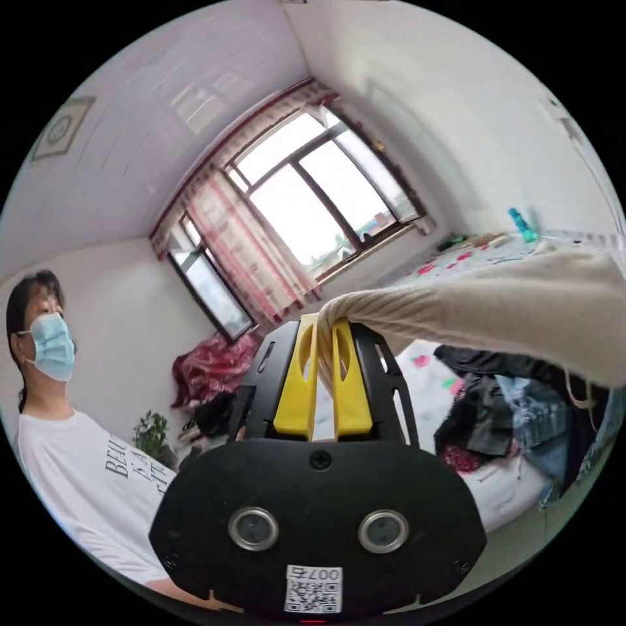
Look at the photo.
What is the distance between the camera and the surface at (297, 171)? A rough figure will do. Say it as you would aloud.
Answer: One hundred eighty centimetres.
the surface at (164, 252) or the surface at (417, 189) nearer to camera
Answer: The surface at (417, 189).
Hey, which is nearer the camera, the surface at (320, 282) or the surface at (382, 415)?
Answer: The surface at (382, 415).
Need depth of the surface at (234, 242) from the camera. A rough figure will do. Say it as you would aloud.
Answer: Two hundred one centimetres.
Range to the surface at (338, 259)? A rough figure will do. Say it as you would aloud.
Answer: Two hundred thirteen centimetres.
